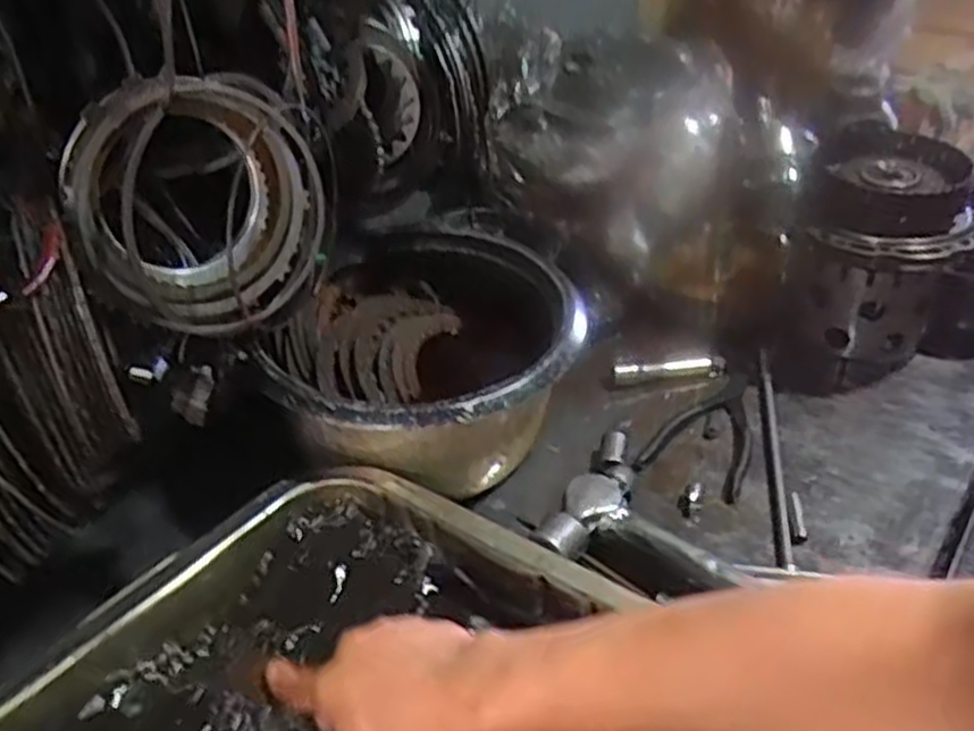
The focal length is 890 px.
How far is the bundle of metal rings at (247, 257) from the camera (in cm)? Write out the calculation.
Edges: (61, 206), (326, 206)
Real span parallel to the image plane ≈ 16.3 cm
Apparent span = 326 - 61 = 265 px
Distance = focal length · real span / apparent span = 890 · 16.3 / 265 = 54.7 cm
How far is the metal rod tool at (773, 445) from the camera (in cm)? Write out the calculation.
Edges: (762, 348), (784, 570)
Real span parallel to the image plane ≈ 20.4 cm
Apparent span = √((784 - 762)² + (570 - 348)²) = 223 px
Distance = focal length · real span / apparent span = 890 · 20.4 / 223 = 81.4 cm
